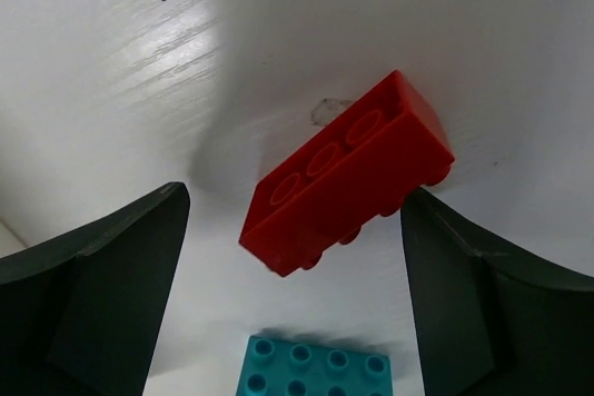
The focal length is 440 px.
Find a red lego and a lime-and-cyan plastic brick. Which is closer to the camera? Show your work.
Red lego: pixel (353, 175), depth ≈ 11.5 cm
Lime-and-cyan plastic brick: pixel (286, 375), depth ≈ 17.8 cm
Depths: 11.5 < 17.8
Answer: red lego
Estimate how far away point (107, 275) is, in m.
0.093
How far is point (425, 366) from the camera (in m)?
0.114
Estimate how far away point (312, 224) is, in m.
0.123
